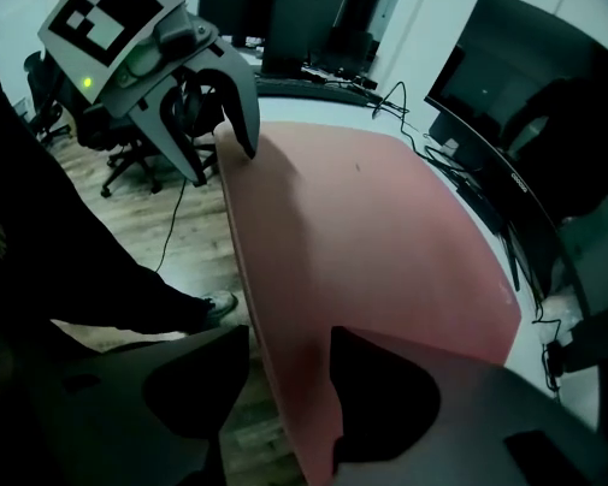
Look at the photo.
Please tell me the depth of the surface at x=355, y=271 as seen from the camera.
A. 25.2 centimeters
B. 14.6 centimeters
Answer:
B
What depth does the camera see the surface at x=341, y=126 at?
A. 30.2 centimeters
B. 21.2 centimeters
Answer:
A
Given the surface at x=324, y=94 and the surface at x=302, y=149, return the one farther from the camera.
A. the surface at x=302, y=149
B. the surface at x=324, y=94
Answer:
B
